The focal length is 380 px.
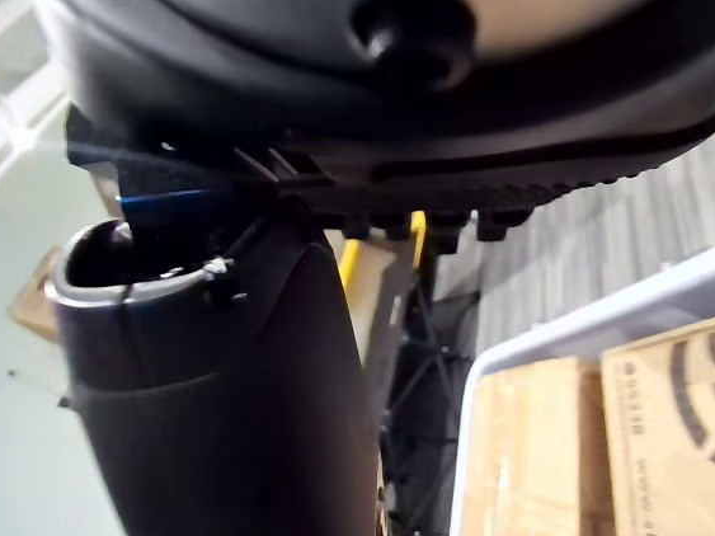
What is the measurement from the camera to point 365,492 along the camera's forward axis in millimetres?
78

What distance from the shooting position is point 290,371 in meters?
0.062

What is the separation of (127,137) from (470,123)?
5.3 centimetres

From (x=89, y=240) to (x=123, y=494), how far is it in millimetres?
40

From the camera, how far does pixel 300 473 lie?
6.6cm

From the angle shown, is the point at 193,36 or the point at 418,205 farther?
the point at 418,205

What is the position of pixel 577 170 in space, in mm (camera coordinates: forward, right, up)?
(68, 40, 18)

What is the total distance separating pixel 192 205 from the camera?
6.3 centimetres

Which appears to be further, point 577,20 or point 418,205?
point 418,205

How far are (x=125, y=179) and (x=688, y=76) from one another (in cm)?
8.4

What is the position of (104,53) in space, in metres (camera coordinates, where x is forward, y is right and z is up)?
(0.053, -0.034, 0.029)

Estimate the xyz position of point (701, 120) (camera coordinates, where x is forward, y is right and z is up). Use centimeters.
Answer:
(5.7, 5.4, 2.3)

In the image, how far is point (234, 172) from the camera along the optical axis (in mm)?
64

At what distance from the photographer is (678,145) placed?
6.3 centimetres

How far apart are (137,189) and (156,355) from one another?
1.10 inches

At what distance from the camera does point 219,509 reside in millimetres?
61

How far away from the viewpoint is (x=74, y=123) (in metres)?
0.063

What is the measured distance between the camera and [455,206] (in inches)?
3.12

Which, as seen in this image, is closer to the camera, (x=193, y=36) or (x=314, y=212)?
(x=193, y=36)

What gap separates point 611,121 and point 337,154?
0.041m
